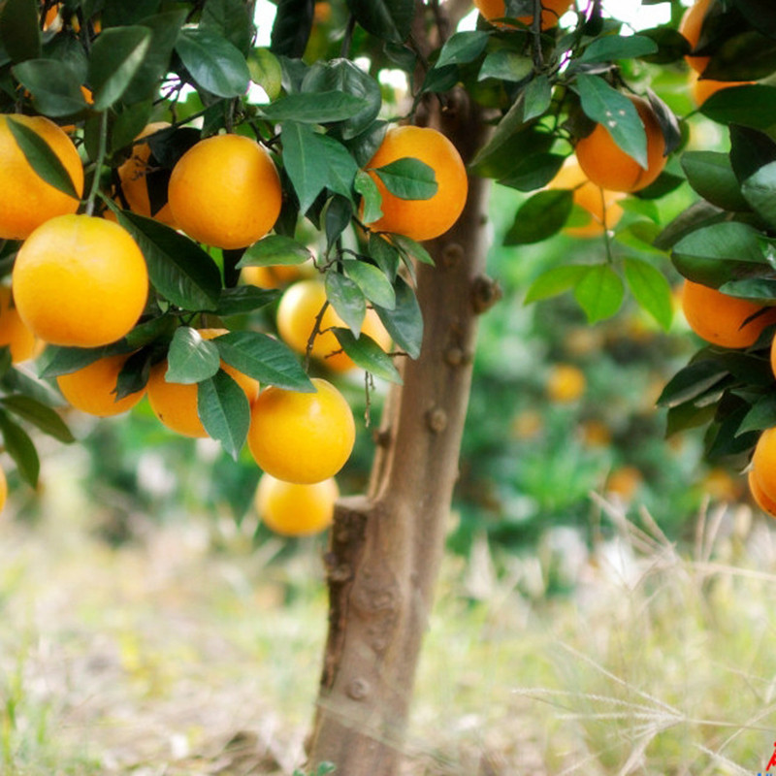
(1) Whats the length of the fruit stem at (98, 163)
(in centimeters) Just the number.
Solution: 6.0
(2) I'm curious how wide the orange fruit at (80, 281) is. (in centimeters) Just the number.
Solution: 7.6
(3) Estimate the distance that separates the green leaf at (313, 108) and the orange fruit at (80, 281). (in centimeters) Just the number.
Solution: 18.1
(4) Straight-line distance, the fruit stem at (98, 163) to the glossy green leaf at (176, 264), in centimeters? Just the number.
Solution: 8.9
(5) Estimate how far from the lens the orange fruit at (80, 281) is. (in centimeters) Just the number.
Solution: 70.5
